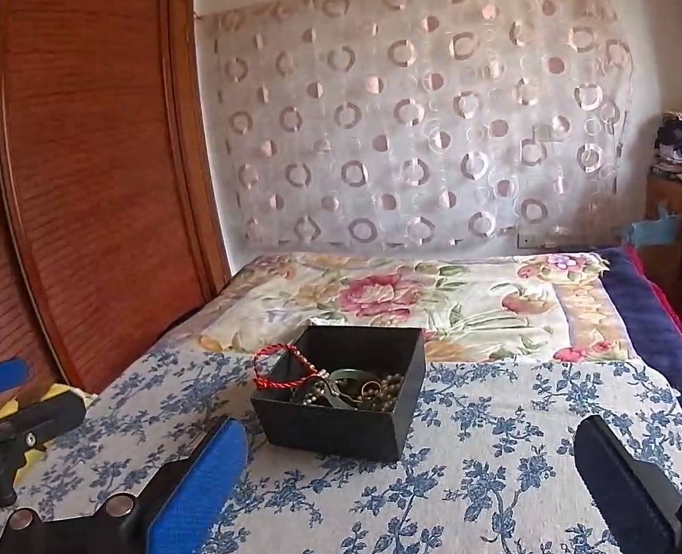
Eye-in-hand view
Prompt: Farther one, point column 553, row 535 or point column 603, row 325?
Response: Point column 603, row 325.

Prompt: How far would I have to move to get from point column 317, row 454 to point column 553, row 535 in a straight line? I need it in cm. Roughly is fine. Spell it out.
Response: Twenty-one centimetres.

Prompt: Relative to the camera, is point column 317, row 454 farther off than point column 456, row 31? True or false?
Response: False.

Prompt: Point column 325, row 100 or point column 486, row 504, which one's closer?
Response: Point column 486, row 504.

Prompt: Distance of point column 306, row 110 from the lens? I need it in cm. Roughly is fine. Spell it out.
Response: Two hundred ten centimetres.

